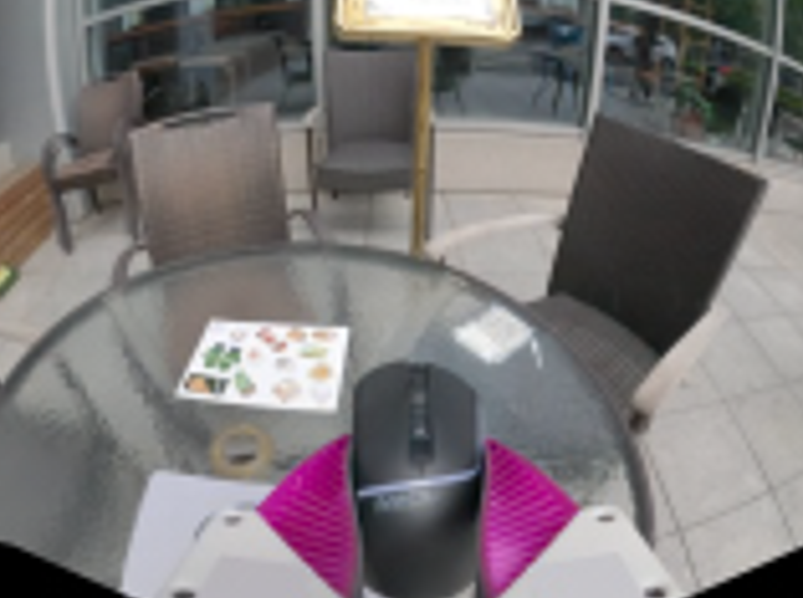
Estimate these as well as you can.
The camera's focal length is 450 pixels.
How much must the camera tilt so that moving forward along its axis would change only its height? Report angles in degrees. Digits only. 53
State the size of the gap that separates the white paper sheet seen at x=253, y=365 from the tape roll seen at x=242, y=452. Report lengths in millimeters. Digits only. 38
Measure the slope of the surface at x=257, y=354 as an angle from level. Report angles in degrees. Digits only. 2
